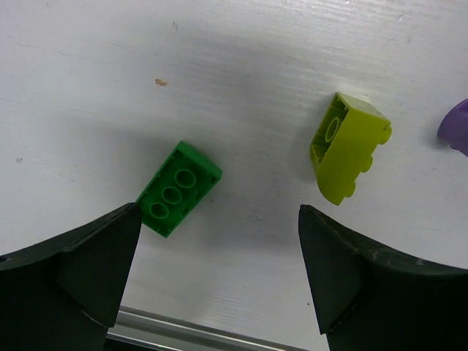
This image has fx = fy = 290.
(1) Which is further off, the purple brick at (455, 126) or the green brick at (179, 189)? Tell me briefly.
Solution: The green brick, I'd say.
(2) Judging by the image, how wide do you think the green brick at (179, 189) is, in centimetres? Tell me briefly.
Solution: Approximately 3.1 cm.
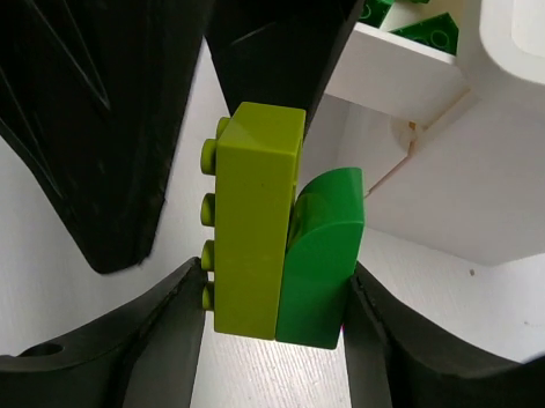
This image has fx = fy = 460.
(3) Which is further off, the dark green brick at (323, 253) or the open drawer at (398, 57)? Tell me briefly.
Solution: The open drawer, I'd say.
(4) Judging by the image, how wide do you think the dark green brick at (323, 253) is, in centimetres? Tell me briefly.
Solution: Approximately 1.8 cm.
